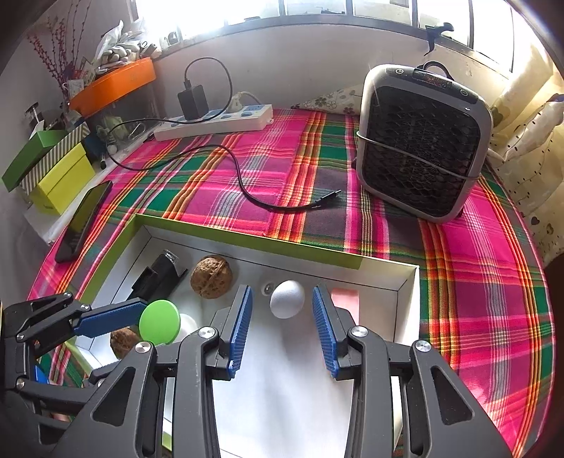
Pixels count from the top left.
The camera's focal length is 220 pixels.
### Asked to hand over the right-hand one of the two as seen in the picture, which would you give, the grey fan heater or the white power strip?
The grey fan heater

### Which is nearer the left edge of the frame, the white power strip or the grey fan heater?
The white power strip

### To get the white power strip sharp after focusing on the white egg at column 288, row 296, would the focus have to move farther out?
Yes

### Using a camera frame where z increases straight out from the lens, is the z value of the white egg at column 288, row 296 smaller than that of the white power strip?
Yes

